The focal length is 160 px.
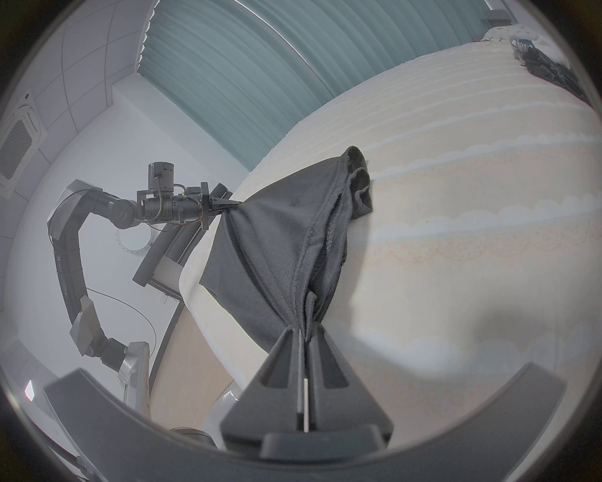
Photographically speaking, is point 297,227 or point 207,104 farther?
point 207,104

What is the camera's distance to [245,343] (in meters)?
0.14

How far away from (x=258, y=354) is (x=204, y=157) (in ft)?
8.14

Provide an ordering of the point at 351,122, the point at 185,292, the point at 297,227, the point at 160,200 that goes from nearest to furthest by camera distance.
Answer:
1. the point at 297,227
2. the point at 160,200
3. the point at 351,122
4. the point at 185,292

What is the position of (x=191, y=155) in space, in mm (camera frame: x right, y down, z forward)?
(-1442, -1129, 1734)

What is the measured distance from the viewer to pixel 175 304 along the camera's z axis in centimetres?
194.6

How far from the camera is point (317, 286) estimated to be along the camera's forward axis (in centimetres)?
11.0

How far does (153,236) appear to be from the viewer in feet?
5.47

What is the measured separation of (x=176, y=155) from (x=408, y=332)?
277.8cm

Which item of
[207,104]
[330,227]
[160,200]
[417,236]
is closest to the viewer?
[417,236]

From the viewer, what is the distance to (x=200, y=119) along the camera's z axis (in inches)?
66.38

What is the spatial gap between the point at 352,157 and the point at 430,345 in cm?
18.1

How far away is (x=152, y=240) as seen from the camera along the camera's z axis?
1.66 m

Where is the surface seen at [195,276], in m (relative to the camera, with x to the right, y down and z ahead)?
(-0.297, 0.099, 0.404)

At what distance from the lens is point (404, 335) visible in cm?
6.7

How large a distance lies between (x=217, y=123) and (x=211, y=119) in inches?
3.84

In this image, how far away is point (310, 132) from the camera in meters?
0.53

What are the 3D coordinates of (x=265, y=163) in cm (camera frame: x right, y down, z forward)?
(-18.1, -39.8, 77.2)

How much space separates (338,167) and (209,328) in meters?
0.27

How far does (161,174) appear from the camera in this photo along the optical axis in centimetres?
25.0

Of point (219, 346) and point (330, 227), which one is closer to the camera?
point (330, 227)

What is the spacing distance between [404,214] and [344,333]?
0.09m
